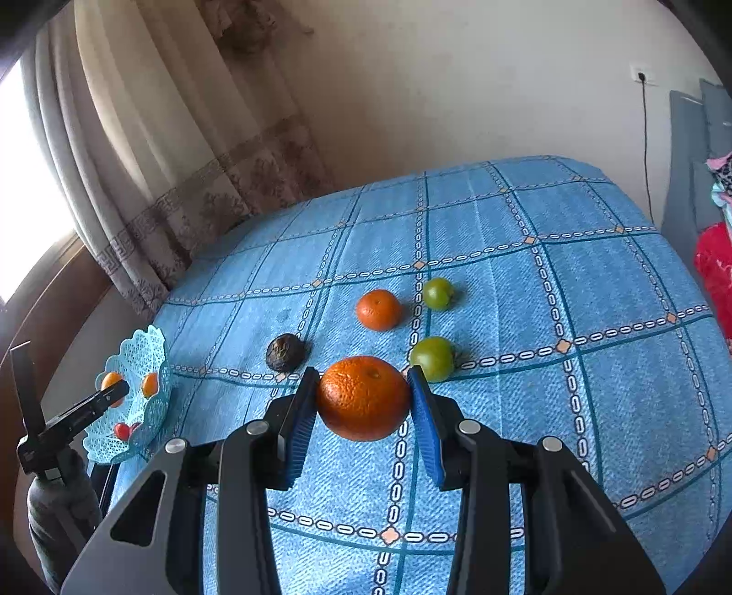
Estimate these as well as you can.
Question: In this wrist-camera shot, is the green fruit at x=430, y=354 to the right or the left of the dark round fruit at x=286, y=352?
Answer: Right.

Question: Would you say the dark round fruit at x=286, y=352 is narrower than 60 millimetres? Yes or no?
Answer: Yes.

Question: When the dark round fruit at x=286, y=352 is the comparison point, does the orange round fruit at x=364, y=397 sit closer to the camera or farther from it?
Answer: Closer.

